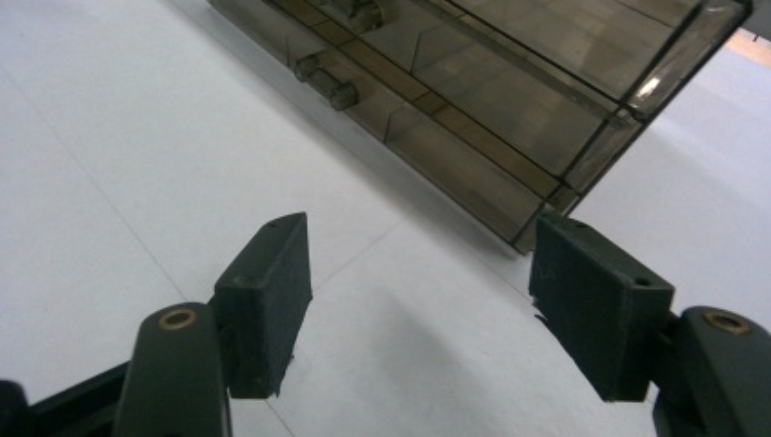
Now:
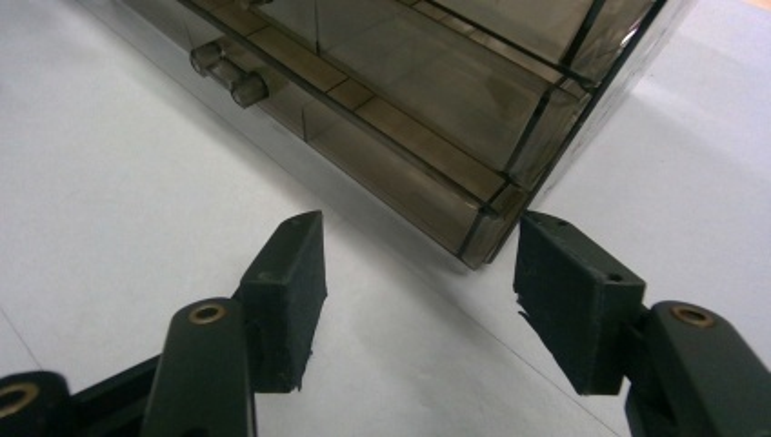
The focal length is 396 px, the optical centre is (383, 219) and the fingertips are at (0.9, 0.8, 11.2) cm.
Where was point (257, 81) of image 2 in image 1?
[351, 89]
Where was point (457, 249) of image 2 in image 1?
[510, 236]
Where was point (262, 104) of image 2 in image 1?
[351, 109]
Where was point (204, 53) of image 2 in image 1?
[307, 64]
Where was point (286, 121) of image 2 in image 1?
[368, 124]
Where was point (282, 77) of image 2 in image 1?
[373, 87]
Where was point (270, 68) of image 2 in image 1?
[363, 79]
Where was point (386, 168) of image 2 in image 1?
[456, 167]
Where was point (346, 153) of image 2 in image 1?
[421, 154]
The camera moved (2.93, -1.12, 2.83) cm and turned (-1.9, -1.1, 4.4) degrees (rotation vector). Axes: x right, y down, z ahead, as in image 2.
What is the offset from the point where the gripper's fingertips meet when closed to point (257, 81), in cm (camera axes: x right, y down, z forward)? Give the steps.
Same point in image 1: (351, 89)
Lens distortion: small
Corrected for the turn = (351, 89) rotated by (1.9, 1.1, -4.4) degrees = (348, 77)
Shift in x = 348 - 257 = 91 px
Pixels from centre = 348 - 383 = -35 px
Depth = (focal length * move right - pixels from centre * move ahead) / shift = (396 * 2.93 - (-35) * 2.83) / 91 = (1160.28 - (-99.05)) / 91 = 1259.33 / 91 = 13.8 cm
Right of the camera = (x - centre x) * depth / focal length = (257 - 383) * 13.8 / 396 = -4.4 cm
Down from the camera = (y - centre y) * depth / focal length = (81 - 219) * 13.8 / 396 = -4.8 cm
Offset = (right, down, depth) - fingertips = (-4.4, -4.8, 13.8) - (0.9, 0.8, 11.2) = (-5.3, -5.6, 2.6) cm
Between the fingers? no
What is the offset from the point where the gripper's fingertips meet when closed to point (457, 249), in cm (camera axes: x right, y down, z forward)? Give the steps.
Same point in image 1: (510, 236)
Lens distortion: small
Corrected for the turn = (510, 236) rotated by (1.9, 1.1, -4.4) degrees = (519, 213)
Shift in x = 519 - 457 = 62 px
Pixels from centre = 519 - 383 = 136 px
Depth = (focal length * move right - pixels from centre * move ahead) / shift = (396 * 2.93 - 136 * 2.83) / 62 = (1160.28 - 384.88) / 62 = 775.4 / 62 = 12.5 cm
Right of the camera = (x - centre x) * depth / focal length = (457 - 383) * 12.5 / 396 = 2.3 cm
Down from the camera = (y - centre y) * depth / focal length = (249 - 219) * 12.5 / 396 = 0.9 cm
Offset = (right, down, depth) - fingertips = (2.3, 0.9, 12.5) - (0.9, 0.8, 11.2) = (1.4, 0.1, 1.3) cm
Between the fingers? maybe
